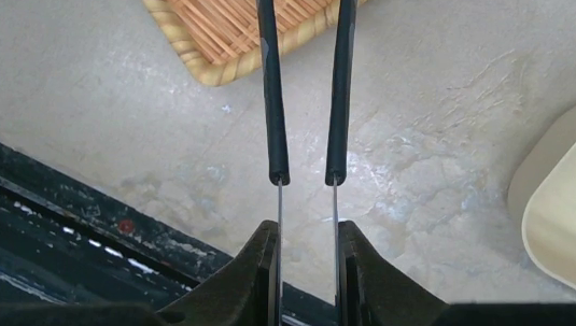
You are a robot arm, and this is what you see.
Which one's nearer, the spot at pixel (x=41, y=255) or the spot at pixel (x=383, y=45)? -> the spot at pixel (x=383, y=45)
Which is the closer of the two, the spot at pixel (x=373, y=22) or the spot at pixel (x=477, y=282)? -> the spot at pixel (x=373, y=22)
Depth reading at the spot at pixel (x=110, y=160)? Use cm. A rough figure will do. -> 32 cm
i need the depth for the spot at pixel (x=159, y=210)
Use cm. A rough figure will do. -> 33 cm
